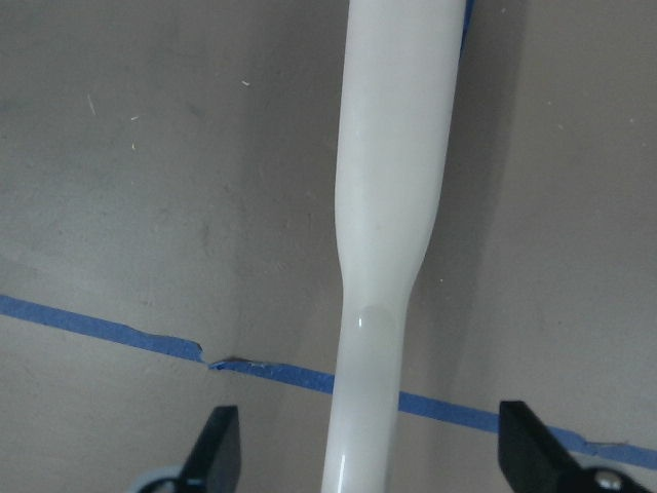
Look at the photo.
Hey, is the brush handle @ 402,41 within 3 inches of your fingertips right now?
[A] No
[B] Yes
[A]
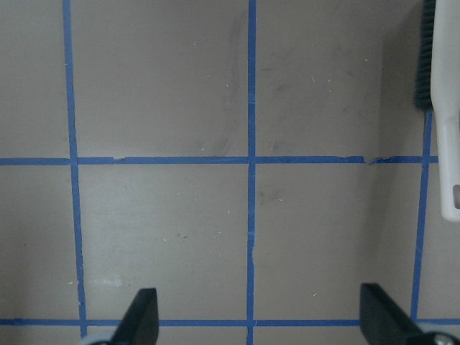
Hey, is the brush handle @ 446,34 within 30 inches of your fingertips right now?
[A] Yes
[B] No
[A]
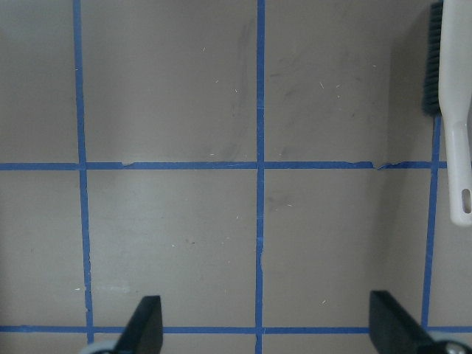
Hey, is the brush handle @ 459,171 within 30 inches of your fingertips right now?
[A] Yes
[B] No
[A]
